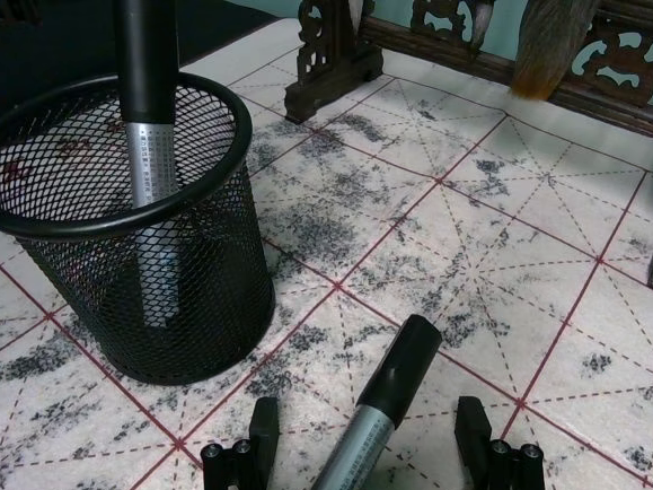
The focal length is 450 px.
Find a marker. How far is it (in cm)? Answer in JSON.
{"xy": [388, 394], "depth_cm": 17.4}
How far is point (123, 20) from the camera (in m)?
0.148
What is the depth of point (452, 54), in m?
0.269
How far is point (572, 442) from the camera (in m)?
0.177
